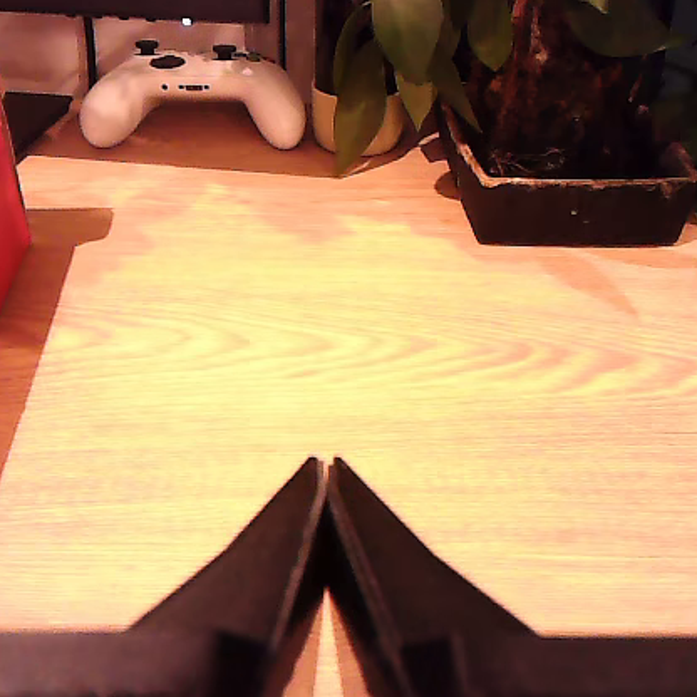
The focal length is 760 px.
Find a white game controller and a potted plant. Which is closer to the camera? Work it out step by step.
White game controller: at (156, 76), depth: about 54.4 cm
Potted plant: at (516, 20), depth: about 42.1 cm
Comparison: 42.1 < 54.4
Answer: potted plant
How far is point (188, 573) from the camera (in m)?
0.26
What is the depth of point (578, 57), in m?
0.44
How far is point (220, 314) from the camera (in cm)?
38.3
